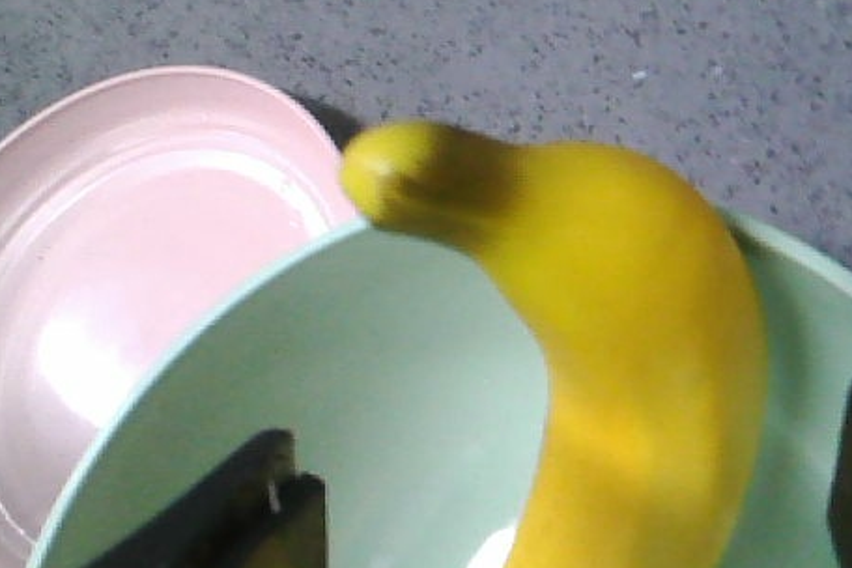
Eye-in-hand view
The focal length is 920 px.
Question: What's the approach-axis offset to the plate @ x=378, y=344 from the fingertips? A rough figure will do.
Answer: Close to 10 centimetres.

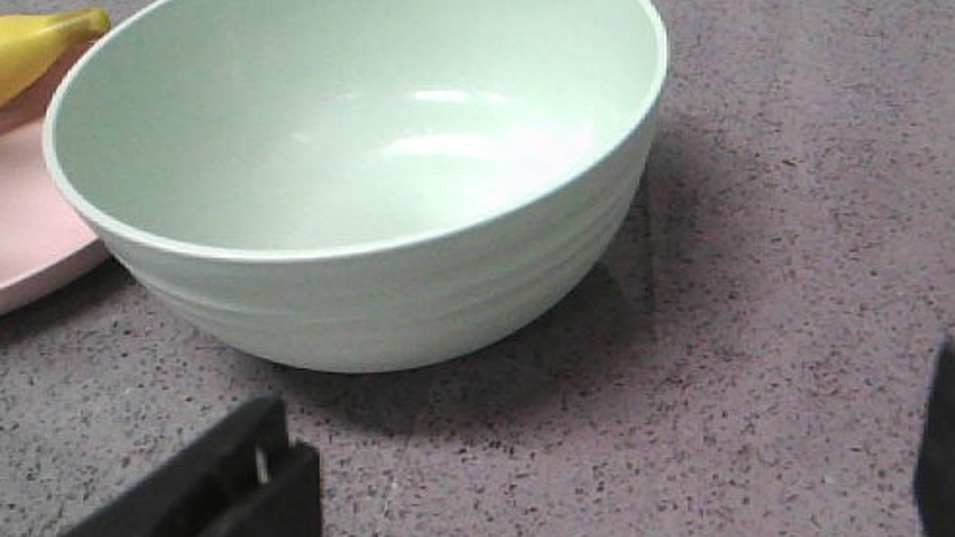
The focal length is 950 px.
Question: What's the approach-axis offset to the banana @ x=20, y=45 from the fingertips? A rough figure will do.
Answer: Close to 34 centimetres.

